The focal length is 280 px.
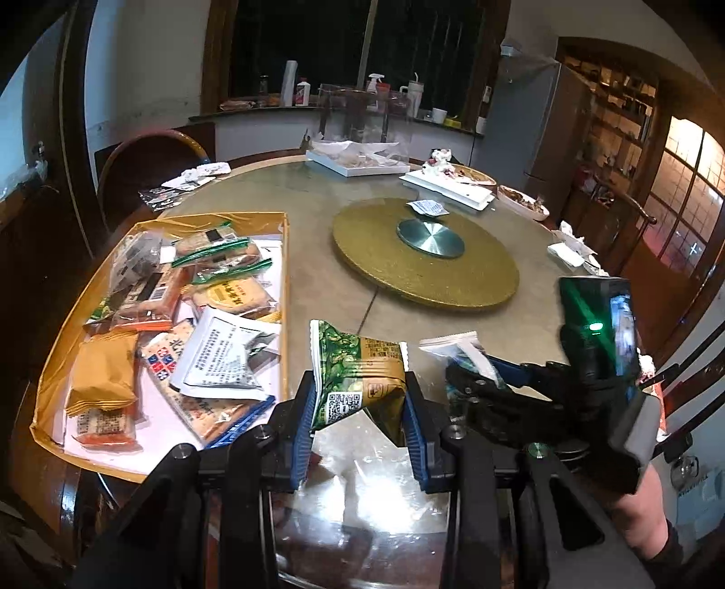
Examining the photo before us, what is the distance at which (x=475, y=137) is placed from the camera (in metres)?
1.628

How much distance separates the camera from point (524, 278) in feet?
1.473

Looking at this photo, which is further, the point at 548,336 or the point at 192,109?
the point at 192,109

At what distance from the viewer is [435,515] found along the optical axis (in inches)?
6.81

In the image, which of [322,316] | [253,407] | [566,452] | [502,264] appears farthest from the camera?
[502,264]

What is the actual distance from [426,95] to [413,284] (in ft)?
5.772

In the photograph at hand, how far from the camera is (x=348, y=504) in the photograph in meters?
0.175

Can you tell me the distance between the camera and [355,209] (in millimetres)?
483

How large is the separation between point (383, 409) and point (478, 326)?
27.9 centimetres

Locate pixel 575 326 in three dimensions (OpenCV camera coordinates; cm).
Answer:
(9.8, 0.9, 9.9)

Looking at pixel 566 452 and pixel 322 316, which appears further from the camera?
pixel 322 316

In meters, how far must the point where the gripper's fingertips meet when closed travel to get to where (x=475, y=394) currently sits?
0.093

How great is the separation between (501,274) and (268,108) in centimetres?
147.2

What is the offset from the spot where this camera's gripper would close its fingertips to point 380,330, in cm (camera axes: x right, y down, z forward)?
(2.4, -0.8, 18.1)

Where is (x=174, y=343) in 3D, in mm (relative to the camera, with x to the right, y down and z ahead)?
(-149, 30, 189)

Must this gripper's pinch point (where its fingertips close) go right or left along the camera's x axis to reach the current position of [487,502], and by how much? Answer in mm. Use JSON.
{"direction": "right", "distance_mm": 30}

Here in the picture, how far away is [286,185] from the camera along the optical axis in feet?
1.913

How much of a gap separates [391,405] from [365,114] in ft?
2.250

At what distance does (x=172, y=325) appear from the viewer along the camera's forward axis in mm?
198

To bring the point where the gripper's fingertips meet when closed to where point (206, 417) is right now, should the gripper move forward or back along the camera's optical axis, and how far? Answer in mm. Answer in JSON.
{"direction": "forward", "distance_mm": 22}

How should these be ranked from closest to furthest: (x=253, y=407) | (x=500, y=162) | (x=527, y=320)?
(x=253, y=407) → (x=527, y=320) → (x=500, y=162)

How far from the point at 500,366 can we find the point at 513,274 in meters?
0.264

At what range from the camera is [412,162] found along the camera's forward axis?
3.214 ft

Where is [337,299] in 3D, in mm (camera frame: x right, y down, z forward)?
(-27, -9, 339)

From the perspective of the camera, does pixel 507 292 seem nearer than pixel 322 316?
No

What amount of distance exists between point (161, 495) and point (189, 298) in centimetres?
23.1

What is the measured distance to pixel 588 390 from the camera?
0.093 m
